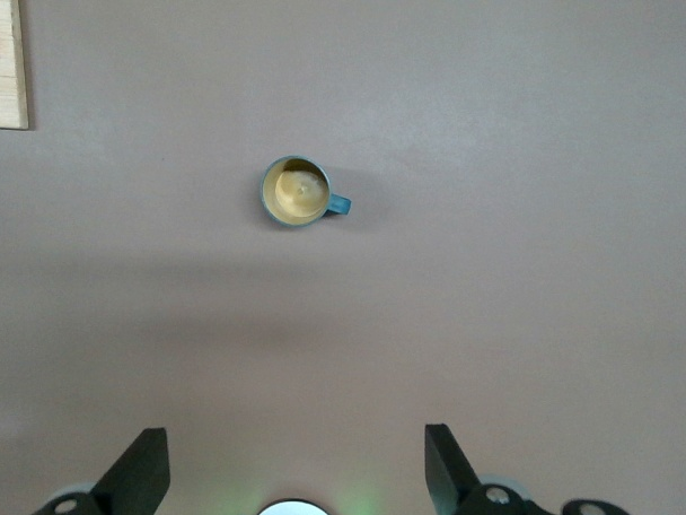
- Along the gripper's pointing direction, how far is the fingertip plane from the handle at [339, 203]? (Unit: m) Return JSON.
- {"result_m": 0.390}
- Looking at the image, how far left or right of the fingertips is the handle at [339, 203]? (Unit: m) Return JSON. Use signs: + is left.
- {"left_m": -0.028}
